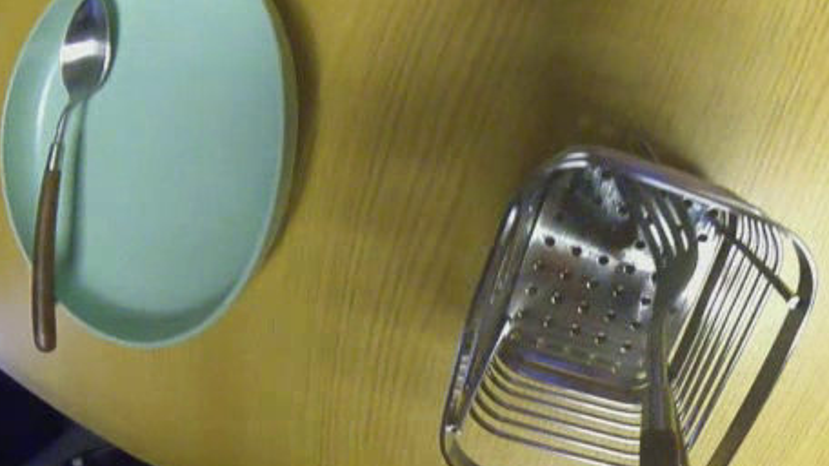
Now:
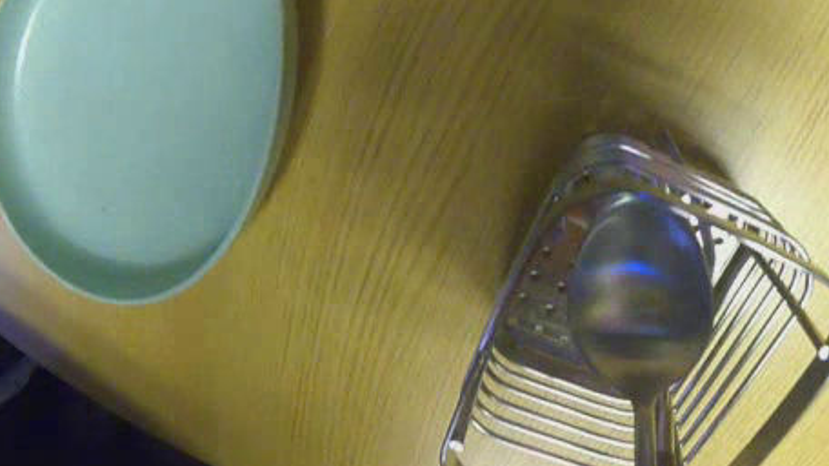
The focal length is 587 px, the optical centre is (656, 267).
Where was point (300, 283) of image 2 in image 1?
[316, 319]
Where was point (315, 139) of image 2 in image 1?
[319, 180]
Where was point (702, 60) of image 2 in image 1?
[665, 74]
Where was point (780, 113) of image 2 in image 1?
[746, 114]
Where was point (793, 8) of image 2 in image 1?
[742, 15]
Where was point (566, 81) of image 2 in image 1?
[542, 105]
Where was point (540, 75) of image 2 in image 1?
[519, 102]
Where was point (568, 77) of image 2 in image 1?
[544, 101]
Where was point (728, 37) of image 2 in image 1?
[685, 49]
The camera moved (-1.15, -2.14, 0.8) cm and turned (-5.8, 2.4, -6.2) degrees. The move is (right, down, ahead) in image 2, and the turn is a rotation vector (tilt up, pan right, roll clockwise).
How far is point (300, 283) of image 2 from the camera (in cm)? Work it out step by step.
Match in image 1: (316, 319)
Lens distortion: too large to triangulate
Depth ≈ 22.2 cm
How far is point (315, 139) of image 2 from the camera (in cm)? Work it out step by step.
Match in image 1: (319, 180)
Lens distortion: too large to triangulate
Depth ≈ 19.8 cm
